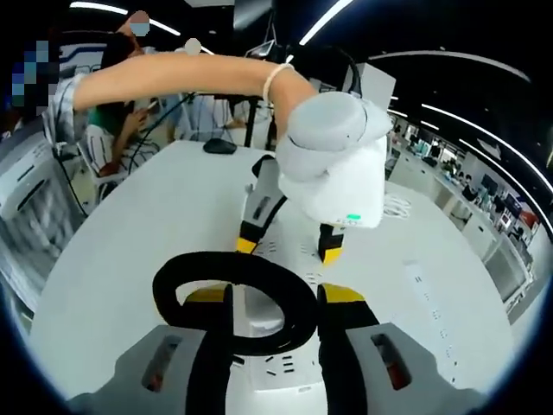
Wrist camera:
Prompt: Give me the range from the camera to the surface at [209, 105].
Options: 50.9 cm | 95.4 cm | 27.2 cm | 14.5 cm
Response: 95.4 cm

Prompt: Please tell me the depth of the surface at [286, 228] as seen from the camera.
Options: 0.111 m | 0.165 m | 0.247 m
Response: 0.247 m

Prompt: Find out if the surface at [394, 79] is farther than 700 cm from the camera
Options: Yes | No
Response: No

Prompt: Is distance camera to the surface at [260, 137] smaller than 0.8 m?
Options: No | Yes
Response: No

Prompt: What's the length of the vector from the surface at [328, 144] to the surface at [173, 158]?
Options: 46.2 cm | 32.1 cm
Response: 46.2 cm

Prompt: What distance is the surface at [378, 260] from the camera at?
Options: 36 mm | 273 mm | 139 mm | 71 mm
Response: 273 mm

